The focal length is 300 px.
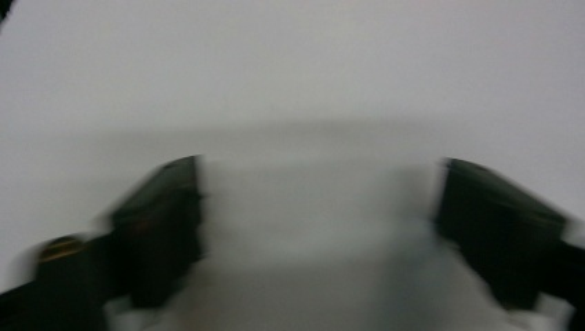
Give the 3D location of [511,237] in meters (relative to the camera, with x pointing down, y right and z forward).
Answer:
(0.016, 0.048, 0.065)

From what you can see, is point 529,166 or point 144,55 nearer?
point 529,166

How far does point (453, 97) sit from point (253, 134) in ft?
0.282

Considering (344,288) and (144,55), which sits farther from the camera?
(144,55)

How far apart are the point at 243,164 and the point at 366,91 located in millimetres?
61

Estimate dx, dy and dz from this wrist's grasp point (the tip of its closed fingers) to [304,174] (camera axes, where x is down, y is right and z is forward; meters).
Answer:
(-0.004, -0.005, 0.001)

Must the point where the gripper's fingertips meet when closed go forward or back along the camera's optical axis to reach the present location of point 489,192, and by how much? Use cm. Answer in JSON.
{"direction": "back", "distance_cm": 4.1}

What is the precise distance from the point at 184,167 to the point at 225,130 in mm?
38

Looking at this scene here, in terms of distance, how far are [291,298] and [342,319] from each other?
18 mm

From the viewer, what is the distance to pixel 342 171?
11.7cm

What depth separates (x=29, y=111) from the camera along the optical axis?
12.6cm

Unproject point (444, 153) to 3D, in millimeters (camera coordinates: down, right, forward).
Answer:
(-5, 61, 119)

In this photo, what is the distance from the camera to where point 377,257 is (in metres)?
0.105

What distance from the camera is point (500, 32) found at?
0.467 ft

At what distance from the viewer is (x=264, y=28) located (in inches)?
5.68

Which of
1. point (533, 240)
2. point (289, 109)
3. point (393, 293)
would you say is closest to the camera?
point (533, 240)

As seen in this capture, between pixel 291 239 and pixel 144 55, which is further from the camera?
pixel 144 55

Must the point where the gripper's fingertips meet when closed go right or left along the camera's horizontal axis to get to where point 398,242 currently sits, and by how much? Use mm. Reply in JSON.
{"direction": "right", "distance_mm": 28}

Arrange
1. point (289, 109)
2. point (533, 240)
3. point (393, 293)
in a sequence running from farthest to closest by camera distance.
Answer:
point (289, 109)
point (393, 293)
point (533, 240)

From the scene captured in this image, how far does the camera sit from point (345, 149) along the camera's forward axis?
0.387ft

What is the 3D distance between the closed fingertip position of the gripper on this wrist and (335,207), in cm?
1.1

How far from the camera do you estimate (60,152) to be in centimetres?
11.6

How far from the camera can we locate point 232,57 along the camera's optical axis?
136mm

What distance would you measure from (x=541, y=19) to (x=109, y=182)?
0.209m

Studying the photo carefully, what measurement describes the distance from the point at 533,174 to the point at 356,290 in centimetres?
8.2

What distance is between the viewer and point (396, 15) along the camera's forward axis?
0.148 metres

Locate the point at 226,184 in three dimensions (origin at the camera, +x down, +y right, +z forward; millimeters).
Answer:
(7, -25, 114)
